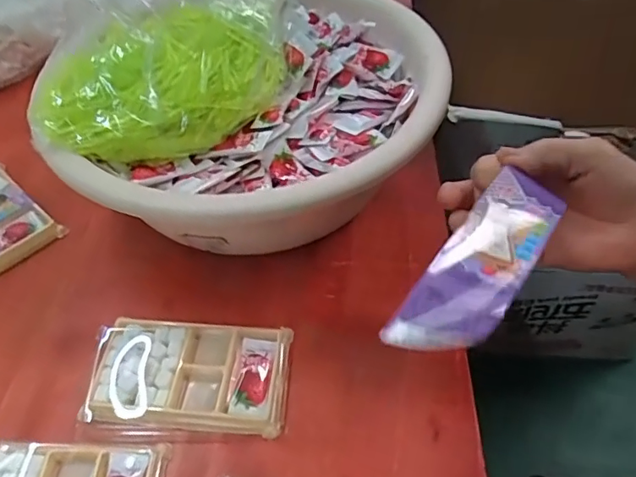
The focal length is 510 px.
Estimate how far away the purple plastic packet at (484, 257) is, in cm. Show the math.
Opposite edges: (541, 185), (419, 350)
True size ≈ 9.4 cm
Apparent size = √((541 − 419)² + (350 − 185)²) = 205 px
Distance = focal length × true size / apparent size = 510 × 9.4 / 205 = 23.4 cm
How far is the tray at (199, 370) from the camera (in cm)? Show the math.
Opposite edges: (91, 373), (287, 387)
True size ≈ 13.9 cm
Apparent size = √((287 − 91)² + (387 − 373)²) = 196 px
Distance = focal length × true size / apparent size = 510 × 13.9 / 196 = 36.2 cm
